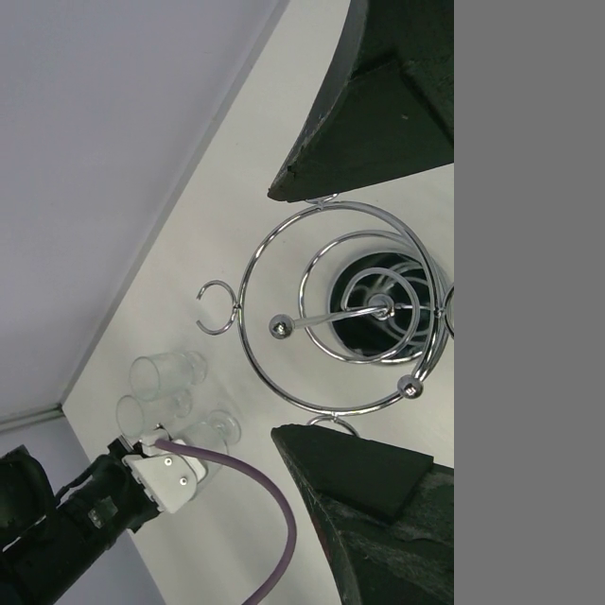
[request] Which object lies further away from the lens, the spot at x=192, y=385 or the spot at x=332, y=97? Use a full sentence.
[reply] Given the spot at x=192, y=385 and the spot at x=332, y=97, the farther one from the lens is the spot at x=192, y=385.
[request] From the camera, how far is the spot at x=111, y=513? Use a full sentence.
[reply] The z-distance from the camera to the spot at x=111, y=513 is 32.0cm.
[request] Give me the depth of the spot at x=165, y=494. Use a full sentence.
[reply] Seen from the camera, the spot at x=165, y=494 lies at a depth of 30.2cm.
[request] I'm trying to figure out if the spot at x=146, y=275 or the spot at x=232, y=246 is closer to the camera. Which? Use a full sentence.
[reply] Out of the spot at x=146, y=275 and the spot at x=232, y=246, closest to the camera is the spot at x=232, y=246.
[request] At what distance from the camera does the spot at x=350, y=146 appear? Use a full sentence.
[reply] The image puts the spot at x=350, y=146 at a depth of 10.0cm.
